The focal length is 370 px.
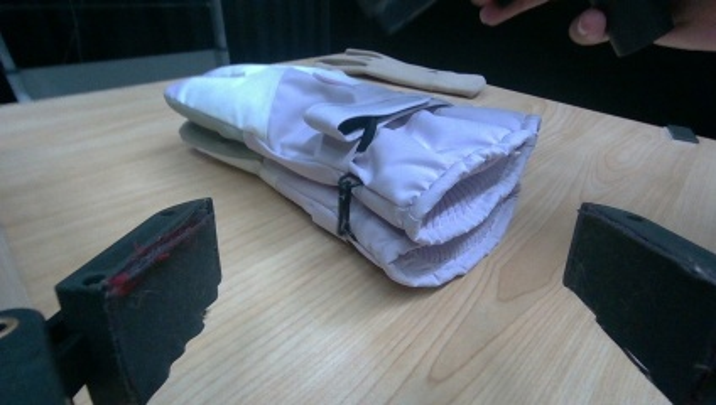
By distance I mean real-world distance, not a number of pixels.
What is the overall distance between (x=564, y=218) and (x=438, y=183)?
0.148 metres

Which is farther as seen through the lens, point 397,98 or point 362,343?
point 397,98

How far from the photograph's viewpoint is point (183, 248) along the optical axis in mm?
70

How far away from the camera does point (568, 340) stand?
0.520 feet

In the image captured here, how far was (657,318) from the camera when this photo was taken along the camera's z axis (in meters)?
0.067

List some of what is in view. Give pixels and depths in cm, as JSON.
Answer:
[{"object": "thin tan knit glove", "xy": [406, 75], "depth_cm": 49.1}]

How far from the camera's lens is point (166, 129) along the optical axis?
1.101 feet

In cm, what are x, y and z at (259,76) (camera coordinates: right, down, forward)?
(-6.2, -7.9, 22.9)

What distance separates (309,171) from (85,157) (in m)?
0.206

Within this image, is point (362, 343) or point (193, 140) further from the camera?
point (193, 140)

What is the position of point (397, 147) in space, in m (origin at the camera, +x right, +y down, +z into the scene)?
(0.017, -0.024, 0.158)

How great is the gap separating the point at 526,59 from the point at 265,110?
51.9cm

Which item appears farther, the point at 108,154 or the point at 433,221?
the point at 108,154

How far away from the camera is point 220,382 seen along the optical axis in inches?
5.34

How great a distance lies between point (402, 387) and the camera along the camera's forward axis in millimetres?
137

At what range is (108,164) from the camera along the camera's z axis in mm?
274

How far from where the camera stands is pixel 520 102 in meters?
0.453

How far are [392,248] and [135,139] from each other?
0.269m
